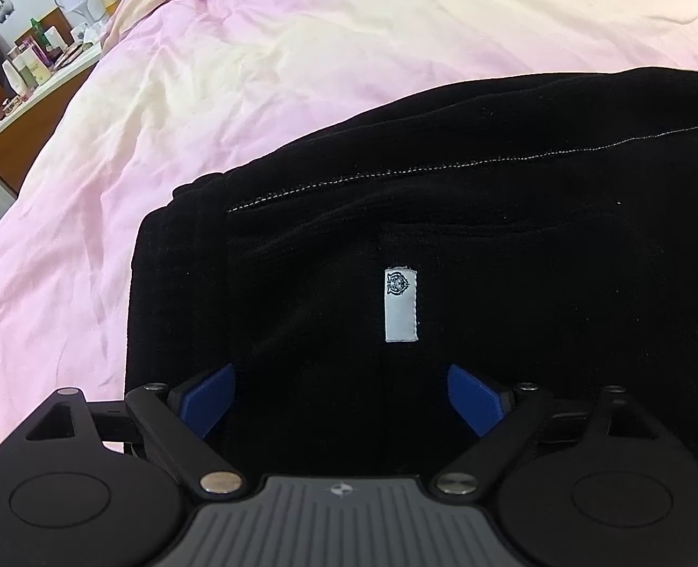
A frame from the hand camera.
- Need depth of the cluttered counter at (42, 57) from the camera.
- 82.8 centimetres
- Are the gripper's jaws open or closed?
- Open
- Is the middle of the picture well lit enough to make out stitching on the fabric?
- Yes, stitching is visible
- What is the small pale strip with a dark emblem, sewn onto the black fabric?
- A clothing label
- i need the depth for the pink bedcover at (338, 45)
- 33.2 centimetres
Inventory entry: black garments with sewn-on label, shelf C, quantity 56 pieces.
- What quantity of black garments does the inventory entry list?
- 56 pieces
